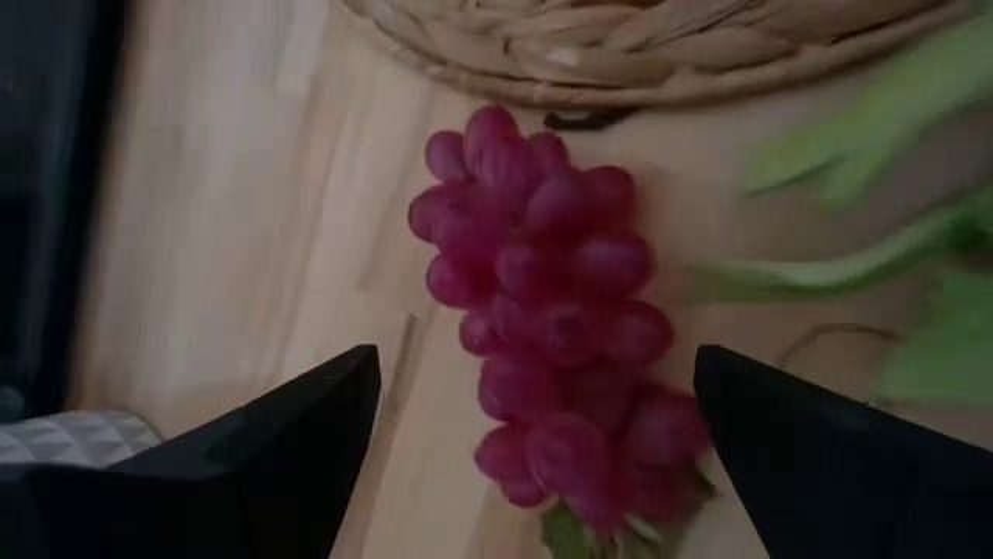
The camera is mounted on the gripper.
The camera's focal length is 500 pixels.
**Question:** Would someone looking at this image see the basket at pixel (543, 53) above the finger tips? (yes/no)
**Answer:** Yes.

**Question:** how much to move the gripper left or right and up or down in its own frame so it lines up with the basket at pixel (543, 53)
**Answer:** Right by 0.4 centimeters and up by 7.1 centimeters.

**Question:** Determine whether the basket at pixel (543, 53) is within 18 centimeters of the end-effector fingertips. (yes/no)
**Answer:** Yes.

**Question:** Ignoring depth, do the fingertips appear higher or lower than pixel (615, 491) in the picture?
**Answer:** Higher.

